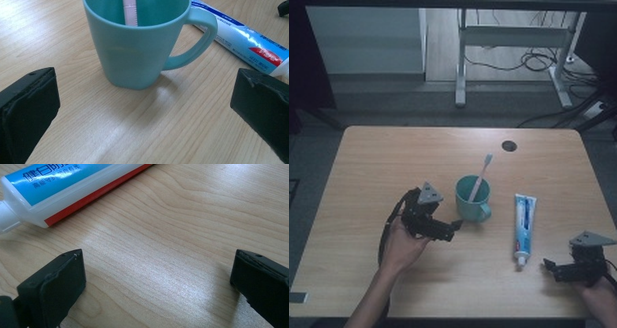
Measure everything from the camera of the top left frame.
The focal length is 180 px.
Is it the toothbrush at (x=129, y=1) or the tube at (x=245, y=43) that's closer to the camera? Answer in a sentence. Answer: The toothbrush is closer to the camera.
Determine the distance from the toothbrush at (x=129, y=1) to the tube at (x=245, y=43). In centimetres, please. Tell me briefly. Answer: Somewhere around 15.9 cm.
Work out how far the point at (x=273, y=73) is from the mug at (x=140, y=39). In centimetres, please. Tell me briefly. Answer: About 18.3 cm.
